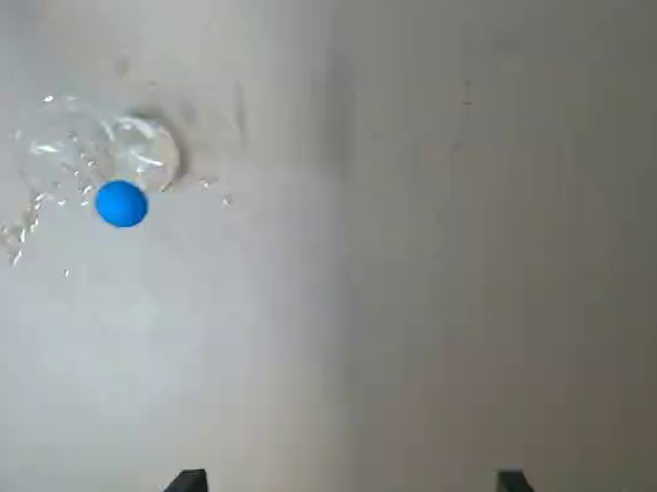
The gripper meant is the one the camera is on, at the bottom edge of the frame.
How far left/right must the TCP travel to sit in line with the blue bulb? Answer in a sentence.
The TCP must translate sideways to align with the blue bulb, by 17.8 centimetres left.
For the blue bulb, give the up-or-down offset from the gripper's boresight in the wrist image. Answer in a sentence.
On the wrist cam picture, the blue bulb is away from where the fingers aim, vertically, by 10.5 centimetres up.
